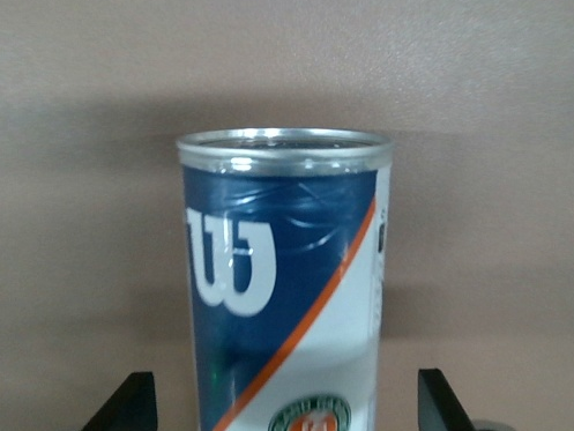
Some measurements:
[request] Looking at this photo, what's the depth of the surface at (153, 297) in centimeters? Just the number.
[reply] 20.9
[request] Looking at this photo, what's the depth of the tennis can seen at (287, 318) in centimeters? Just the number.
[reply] 12.4
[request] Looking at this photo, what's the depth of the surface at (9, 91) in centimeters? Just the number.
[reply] 18.9
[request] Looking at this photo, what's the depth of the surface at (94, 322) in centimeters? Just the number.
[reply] 21.5
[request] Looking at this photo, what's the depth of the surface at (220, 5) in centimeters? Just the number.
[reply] 17.3
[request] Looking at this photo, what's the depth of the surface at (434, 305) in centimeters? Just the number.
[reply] 19.9
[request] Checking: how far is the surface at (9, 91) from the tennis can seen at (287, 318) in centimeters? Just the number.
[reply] 15.2
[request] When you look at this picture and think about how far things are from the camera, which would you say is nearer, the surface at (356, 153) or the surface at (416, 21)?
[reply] surface at (356, 153)
